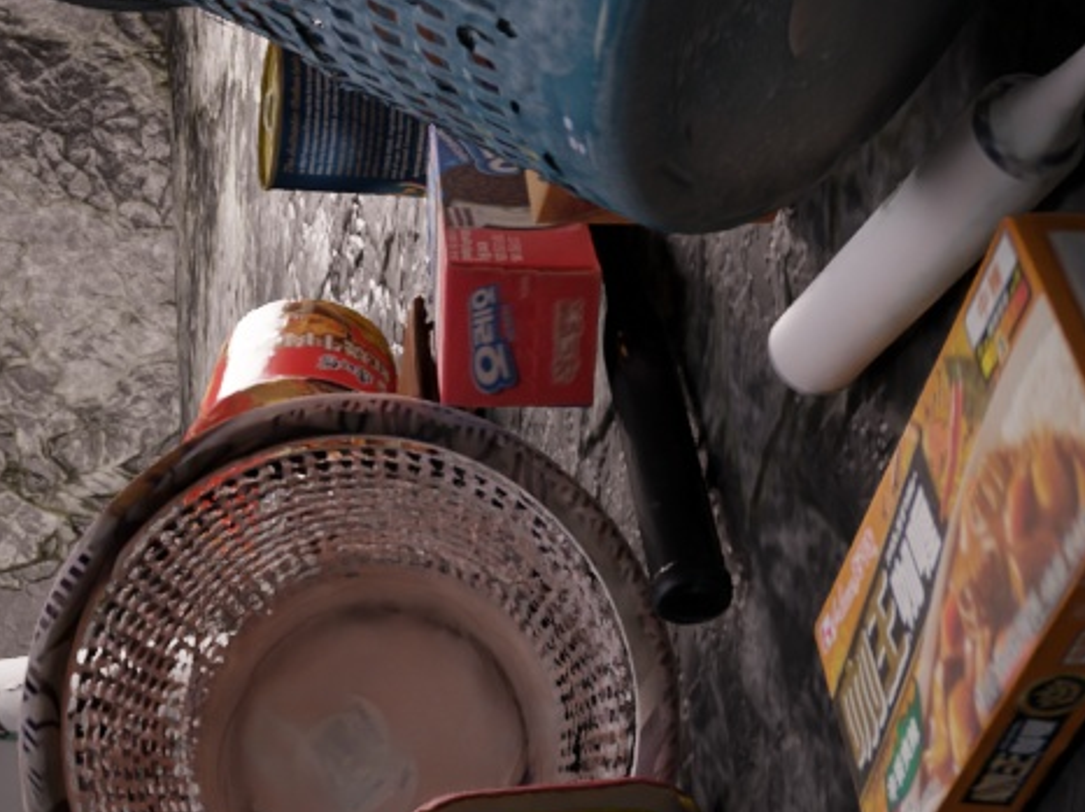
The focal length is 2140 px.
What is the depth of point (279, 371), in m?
1.18
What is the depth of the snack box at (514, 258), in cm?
82.0
